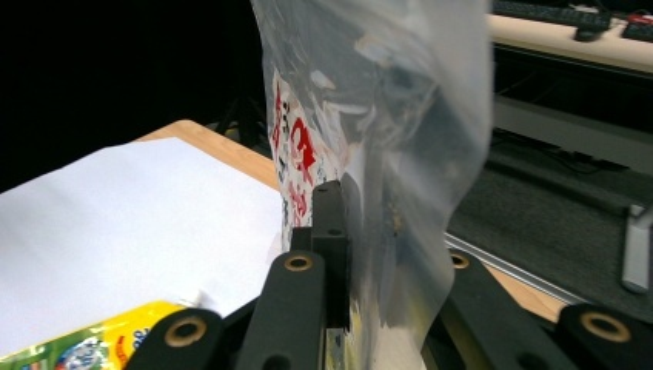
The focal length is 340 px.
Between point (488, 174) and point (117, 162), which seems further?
point (488, 174)

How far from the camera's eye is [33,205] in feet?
1.655

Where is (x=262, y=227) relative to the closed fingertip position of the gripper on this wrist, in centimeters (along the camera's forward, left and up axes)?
(37.2, 10.0, -5.5)

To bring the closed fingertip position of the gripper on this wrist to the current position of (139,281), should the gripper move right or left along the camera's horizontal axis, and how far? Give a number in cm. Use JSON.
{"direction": "left", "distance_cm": 23.9}

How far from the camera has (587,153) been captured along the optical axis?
4.626ft

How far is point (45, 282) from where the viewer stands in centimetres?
40.4

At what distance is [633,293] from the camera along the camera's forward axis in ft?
3.853

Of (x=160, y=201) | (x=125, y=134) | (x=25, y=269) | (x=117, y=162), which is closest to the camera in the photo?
(x=25, y=269)

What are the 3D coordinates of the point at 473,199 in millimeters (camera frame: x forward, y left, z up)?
(1544, -682, -68)

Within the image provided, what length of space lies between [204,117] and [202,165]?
1.045 m

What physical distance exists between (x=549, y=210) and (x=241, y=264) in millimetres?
1539

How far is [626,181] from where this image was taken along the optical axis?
1.672m

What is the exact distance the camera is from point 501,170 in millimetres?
1720

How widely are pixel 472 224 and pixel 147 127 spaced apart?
1.384 meters

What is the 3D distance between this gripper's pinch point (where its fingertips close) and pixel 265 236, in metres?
0.376

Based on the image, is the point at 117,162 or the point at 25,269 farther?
the point at 117,162

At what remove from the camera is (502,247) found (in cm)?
132.8

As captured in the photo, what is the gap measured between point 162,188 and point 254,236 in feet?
0.635

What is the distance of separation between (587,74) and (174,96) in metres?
1.410

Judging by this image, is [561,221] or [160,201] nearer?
[160,201]

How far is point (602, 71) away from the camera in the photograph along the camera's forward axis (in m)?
0.870

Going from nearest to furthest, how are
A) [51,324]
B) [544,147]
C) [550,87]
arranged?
[51,324] → [550,87] → [544,147]

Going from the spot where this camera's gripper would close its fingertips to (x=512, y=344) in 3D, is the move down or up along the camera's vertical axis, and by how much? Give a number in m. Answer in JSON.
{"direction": "down", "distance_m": 0.017}

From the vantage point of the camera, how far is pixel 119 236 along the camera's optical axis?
1.521 feet

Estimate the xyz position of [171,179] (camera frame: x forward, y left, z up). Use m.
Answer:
(0.562, 0.260, 0.009)

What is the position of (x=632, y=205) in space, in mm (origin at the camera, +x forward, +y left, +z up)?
(1475, -1359, -93)

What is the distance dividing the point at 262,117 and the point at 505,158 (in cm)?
131.1
